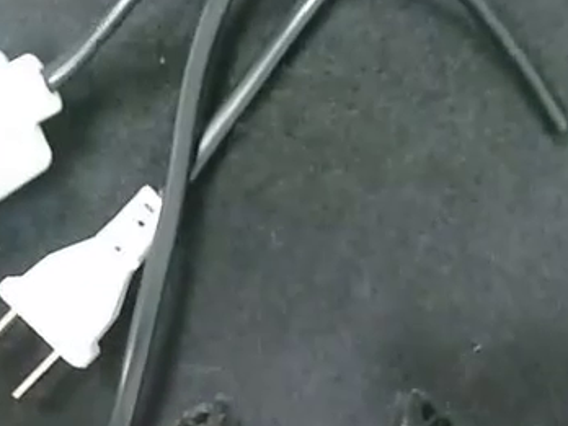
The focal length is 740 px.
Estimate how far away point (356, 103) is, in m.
0.154
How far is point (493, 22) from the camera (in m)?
0.149
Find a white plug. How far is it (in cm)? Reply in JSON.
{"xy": [71, 294], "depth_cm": 15.3}
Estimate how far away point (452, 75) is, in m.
0.152
